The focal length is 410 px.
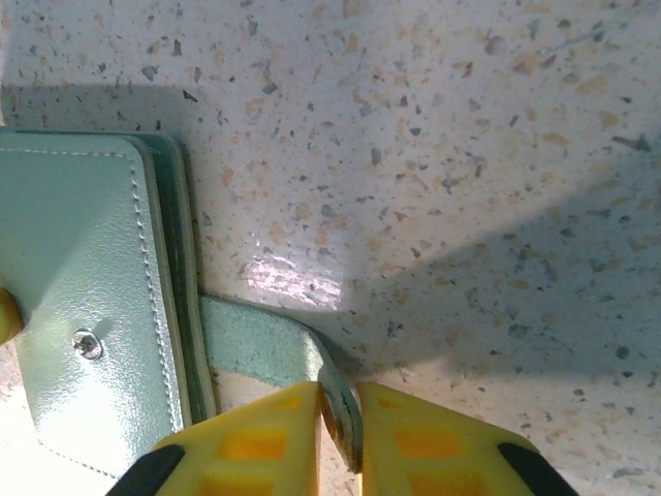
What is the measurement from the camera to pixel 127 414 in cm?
11.4

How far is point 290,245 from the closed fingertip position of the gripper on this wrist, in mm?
38

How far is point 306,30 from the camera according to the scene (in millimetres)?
76

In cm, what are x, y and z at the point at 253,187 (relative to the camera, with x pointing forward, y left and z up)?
(9.2, 1.8, 1.5)

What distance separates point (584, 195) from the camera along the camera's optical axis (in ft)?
0.222

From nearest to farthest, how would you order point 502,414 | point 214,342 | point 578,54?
1. point 578,54
2. point 502,414
3. point 214,342

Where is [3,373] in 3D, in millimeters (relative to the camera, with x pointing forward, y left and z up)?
(170, 139, -51)

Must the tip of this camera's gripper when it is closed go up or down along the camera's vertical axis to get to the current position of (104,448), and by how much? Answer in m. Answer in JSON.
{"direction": "down", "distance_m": 0.027}

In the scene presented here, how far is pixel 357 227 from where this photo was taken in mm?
86

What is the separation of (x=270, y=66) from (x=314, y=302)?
0.171 feet

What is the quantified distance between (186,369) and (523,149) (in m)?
0.094

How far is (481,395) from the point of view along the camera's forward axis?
0.288ft

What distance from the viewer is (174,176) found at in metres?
0.094

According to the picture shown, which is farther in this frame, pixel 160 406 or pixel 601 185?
pixel 160 406

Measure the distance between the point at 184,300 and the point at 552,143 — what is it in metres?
0.087

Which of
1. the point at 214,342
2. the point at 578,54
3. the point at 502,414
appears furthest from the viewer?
the point at 214,342

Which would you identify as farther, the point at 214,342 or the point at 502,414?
the point at 214,342

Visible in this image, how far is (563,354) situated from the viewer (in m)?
0.078

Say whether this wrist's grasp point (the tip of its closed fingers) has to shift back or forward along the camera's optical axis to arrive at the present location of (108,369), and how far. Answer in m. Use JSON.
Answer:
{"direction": "forward", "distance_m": 0.017}

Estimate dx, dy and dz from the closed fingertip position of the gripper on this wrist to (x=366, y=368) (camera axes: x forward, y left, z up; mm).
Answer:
(4, -7, 7)

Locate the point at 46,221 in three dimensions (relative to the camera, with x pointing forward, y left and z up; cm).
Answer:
(10.1, 7.2, 0.8)

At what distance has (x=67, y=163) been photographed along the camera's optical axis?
92 mm

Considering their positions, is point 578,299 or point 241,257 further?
point 241,257

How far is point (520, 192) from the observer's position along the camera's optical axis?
2.81 inches

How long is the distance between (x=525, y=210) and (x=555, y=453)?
5.4 centimetres

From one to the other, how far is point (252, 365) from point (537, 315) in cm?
7.0
